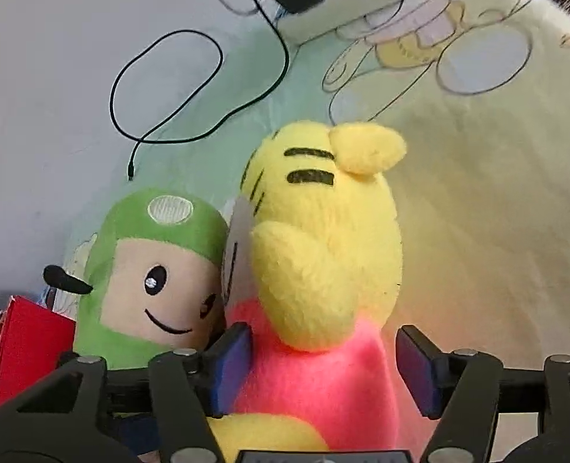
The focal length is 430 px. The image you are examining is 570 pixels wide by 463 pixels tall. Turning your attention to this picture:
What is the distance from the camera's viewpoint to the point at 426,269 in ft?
0.661

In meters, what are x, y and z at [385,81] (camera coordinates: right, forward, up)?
(0.069, 0.287, 0.104)

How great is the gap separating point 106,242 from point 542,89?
23.4cm

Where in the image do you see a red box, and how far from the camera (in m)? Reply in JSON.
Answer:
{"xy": [16, 355], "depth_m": 0.276}

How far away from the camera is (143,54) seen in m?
0.546

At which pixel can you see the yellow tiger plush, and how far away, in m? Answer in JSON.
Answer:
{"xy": [321, 255], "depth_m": 0.119}

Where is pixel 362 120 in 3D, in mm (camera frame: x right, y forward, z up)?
(52, 287, 75)

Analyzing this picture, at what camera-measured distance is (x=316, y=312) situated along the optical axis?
0.375ft

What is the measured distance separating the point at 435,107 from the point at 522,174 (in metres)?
0.078

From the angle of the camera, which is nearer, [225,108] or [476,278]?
[476,278]

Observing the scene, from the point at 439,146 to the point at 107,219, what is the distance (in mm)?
181

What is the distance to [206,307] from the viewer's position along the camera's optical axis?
20.4 cm

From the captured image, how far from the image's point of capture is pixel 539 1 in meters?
0.218

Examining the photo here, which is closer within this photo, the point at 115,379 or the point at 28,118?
the point at 115,379

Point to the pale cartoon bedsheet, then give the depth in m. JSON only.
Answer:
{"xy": [533, 208], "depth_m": 0.172}

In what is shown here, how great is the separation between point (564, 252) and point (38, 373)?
0.346 meters

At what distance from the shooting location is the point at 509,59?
0.700 feet

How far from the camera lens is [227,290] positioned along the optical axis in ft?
0.587

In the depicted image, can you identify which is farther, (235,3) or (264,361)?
(235,3)

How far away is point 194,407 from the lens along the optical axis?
0.072m
